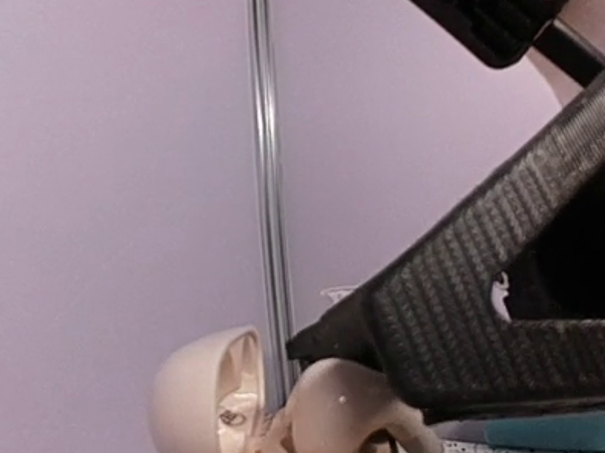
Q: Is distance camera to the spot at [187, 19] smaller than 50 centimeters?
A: no
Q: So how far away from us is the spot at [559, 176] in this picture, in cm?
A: The depth is 6.3 centimeters.
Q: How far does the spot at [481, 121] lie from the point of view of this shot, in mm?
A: 711 millimeters from the camera.
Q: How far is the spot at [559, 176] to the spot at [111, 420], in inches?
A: About 27.1 inches apart.
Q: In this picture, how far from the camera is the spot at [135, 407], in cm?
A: Estimated at 66.4 centimeters.
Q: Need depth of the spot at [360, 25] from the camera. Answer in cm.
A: The camera is 81.0 centimeters from the spot at [360, 25].
